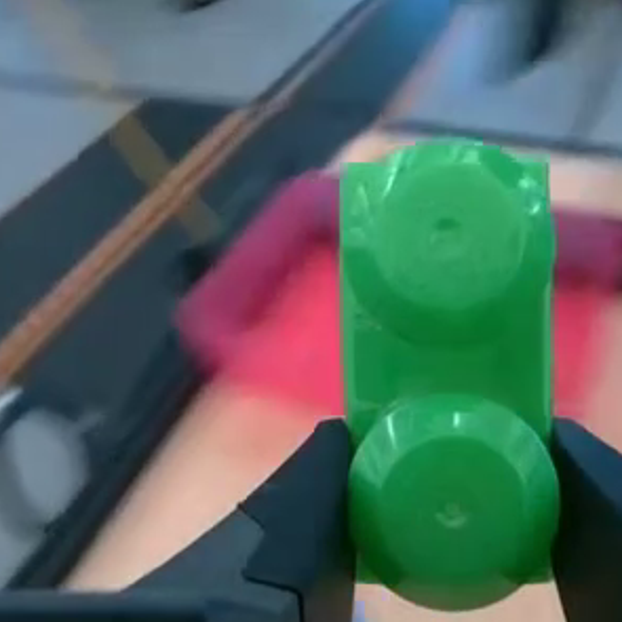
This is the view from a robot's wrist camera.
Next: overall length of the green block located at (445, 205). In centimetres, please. 5.8 centimeters
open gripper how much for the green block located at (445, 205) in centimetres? 2.8 centimeters
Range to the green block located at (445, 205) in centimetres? 8.1 centimeters
